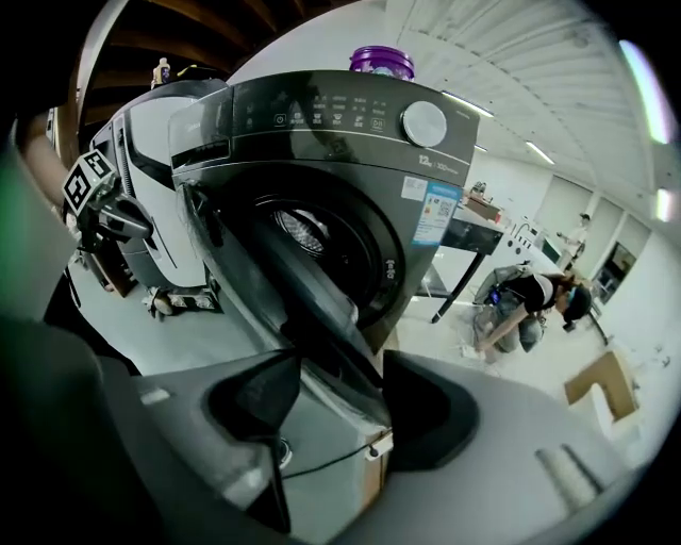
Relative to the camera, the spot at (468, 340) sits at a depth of 1060 millimetres.
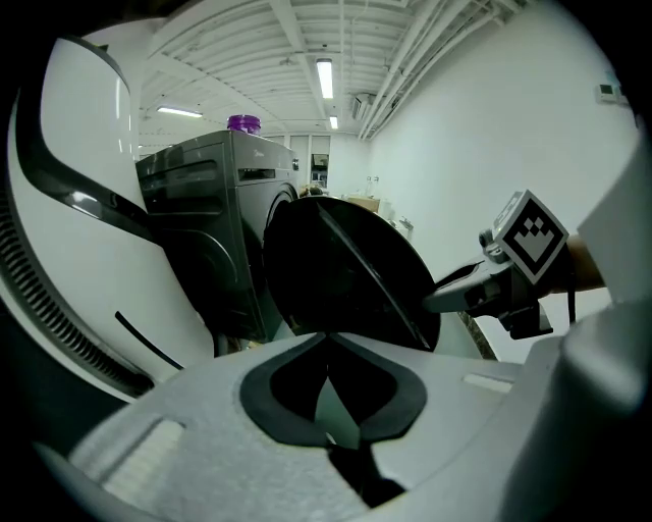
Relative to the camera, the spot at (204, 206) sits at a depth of 340 millimetres.
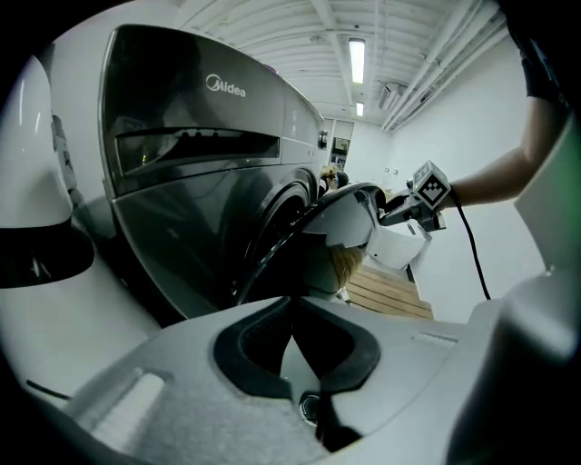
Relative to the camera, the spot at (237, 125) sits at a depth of 116 millimetres.
